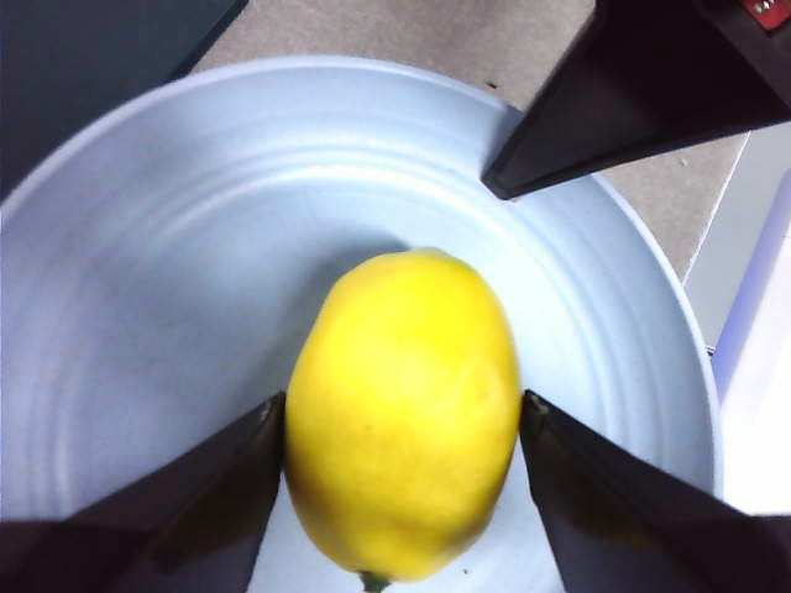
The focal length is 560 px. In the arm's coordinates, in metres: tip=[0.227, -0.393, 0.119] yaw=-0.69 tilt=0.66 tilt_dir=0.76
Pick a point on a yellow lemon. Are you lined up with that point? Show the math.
Yellow lemon: pixel (402, 409)
Where the gripper would land, going straight down: (404, 410)
Offset right in the picture ≈ -0.003 m
Offset up in the picture ≈ -0.004 m
Picture right, in the arm's axes = (cos(yaw), sin(yaw)) = (cos(-0.69), sin(-0.69)) = (0.771, -0.637)
Picture up, in the arm's axes = (-sin(yaw), cos(yaw)) = (0.637, 0.771)
Move = offset right × picture right + offset up × picture up = -0.003 × (0.771, -0.637) + (-0.004) × (0.637, 0.771) = (-0.005, -0.001) m
Target = tip + move = (0.227, -0.393) + (-0.005, -0.001) = (0.222, -0.394) m
Distance to move = √((-0.005)² + (-0.001)²) = 0.005 m
Lined up (within 0.02 m)? 0.005 < 0.02, so yes
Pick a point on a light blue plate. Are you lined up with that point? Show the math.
Light blue plate: pixel (162, 247)
Where the gripper would land, going straight down: (404, 410)
Offset right in the picture ≈ -0.074 m
Offset up in the picture ≈ 0.055 m
Picture right, in the arm's axes = (cos(yaw), sin(yaw)) = (cos(-0.69), sin(-0.69)) = (0.771, -0.637)
Picture up, in the arm's axes = (-sin(yaw), cos(yaw)) = (0.637, 0.771)
Move = offset right × picture right + offset up × picture up = -0.074 × (0.771, -0.637) + 0.055 × (0.637, 0.771) = (-0.022, 0.090) m
Target = tip + move = (0.227, -0.393) + (-0.022, 0.090) = (0.205, -0.303) m
Distance to move = √((-0.022)² + 0.090²) = 0.093 m
Lined up (within 0.02 m)? 0.093 ≥ 0.02, so no
